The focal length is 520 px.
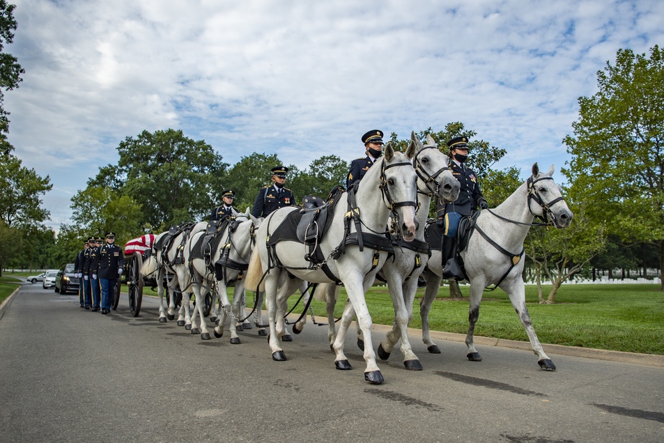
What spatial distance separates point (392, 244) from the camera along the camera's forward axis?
21.5ft

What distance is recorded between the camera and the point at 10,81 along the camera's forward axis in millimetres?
28571

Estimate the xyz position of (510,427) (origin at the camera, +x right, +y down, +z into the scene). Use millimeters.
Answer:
(1407, 1624, 4115)

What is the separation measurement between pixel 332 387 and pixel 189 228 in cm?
756

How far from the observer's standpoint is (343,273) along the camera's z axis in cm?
621

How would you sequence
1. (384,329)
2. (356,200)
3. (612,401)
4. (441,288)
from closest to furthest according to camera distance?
(612,401) → (356,200) → (384,329) → (441,288)

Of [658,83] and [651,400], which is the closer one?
[651,400]

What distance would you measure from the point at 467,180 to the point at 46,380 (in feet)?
20.9

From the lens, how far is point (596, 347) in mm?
8047

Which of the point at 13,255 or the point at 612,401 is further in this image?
the point at 13,255

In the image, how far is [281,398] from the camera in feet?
16.6

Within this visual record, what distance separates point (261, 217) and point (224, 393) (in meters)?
4.50

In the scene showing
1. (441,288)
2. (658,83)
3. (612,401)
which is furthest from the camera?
(441,288)

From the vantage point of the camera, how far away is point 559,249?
2228 cm

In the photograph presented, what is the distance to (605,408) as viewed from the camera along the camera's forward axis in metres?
4.72

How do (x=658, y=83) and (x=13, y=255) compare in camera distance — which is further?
(x=13, y=255)

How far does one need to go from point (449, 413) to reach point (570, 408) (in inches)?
45.7

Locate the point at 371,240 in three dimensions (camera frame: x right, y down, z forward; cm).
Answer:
(46, 22, 610)

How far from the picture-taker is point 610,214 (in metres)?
28.3

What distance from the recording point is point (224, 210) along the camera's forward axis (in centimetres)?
1134

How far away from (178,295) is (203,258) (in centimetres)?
511

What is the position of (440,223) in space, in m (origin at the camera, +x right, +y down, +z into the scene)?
(1.65, 0.03, 7.93)

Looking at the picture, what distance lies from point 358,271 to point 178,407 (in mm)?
2453
